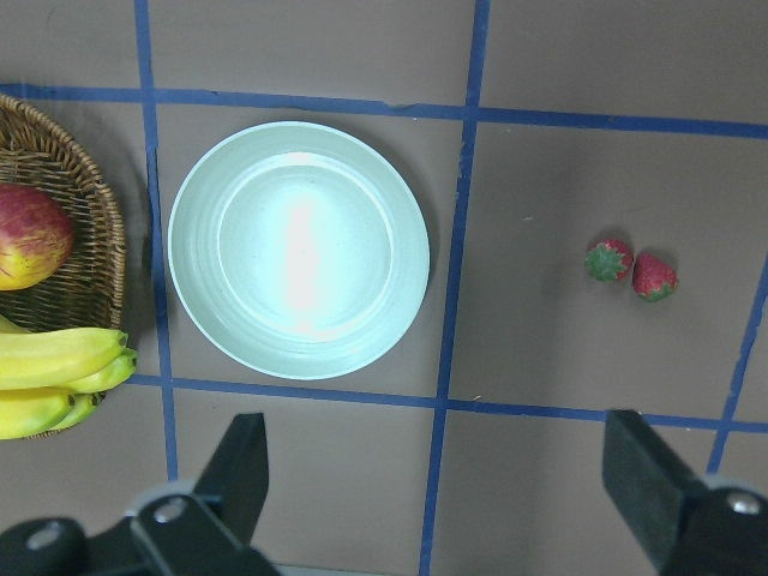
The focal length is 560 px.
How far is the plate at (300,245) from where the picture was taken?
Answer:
Maybe 433 mm.
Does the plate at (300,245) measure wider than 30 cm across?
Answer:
No.
